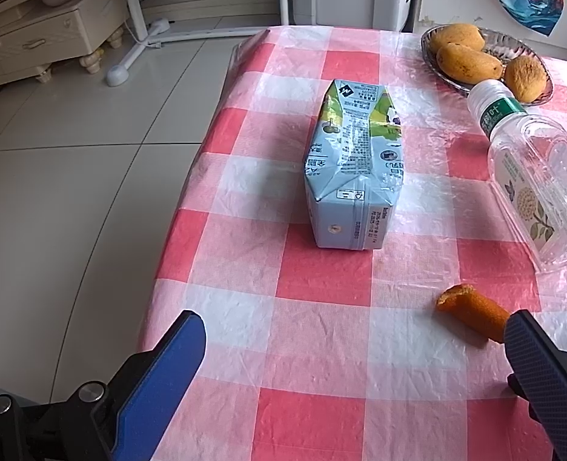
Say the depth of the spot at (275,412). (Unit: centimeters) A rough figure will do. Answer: About 18 cm
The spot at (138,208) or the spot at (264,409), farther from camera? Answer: The spot at (138,208)
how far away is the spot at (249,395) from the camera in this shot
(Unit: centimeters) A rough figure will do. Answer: About 18 cm
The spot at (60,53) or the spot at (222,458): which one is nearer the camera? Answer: The spot at (222,458)
